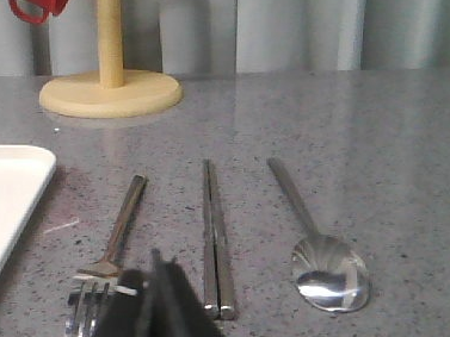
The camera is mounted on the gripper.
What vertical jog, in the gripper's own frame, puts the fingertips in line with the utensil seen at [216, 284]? 0.09 m down
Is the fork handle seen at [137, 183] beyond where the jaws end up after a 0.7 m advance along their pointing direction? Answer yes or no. No
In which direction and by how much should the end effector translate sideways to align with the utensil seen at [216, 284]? 0.03 m to the right
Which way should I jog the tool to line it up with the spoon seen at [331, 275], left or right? Right
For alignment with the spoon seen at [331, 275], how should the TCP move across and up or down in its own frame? 0.09 m to the right / 0.09 m down
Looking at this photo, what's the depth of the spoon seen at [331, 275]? Approximately 0.30 m
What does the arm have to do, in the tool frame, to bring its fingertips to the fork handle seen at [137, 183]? 0.01 m to the left / 0.09 m down / 0.28 m forward
